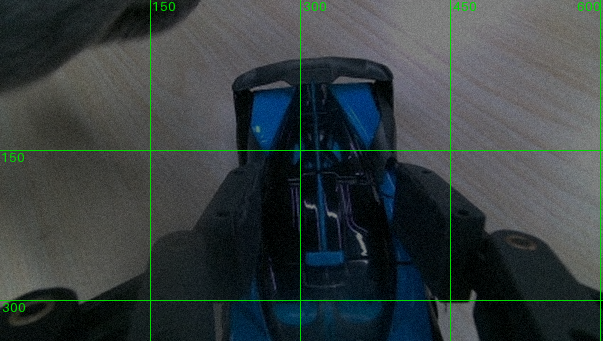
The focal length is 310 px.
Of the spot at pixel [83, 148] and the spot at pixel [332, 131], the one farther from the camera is the spot at pixel [83, 148].
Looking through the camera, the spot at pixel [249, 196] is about 3 in away.
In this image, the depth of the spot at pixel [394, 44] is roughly 7 in.
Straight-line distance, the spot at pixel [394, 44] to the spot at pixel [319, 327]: 7 in.
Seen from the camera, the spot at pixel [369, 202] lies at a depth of 4 in.
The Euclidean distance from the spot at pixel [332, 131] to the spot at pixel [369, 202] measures 1 in.
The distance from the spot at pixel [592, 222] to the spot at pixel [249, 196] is 6 in.
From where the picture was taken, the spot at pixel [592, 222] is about 5 in away.
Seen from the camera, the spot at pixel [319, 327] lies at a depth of 3 in.
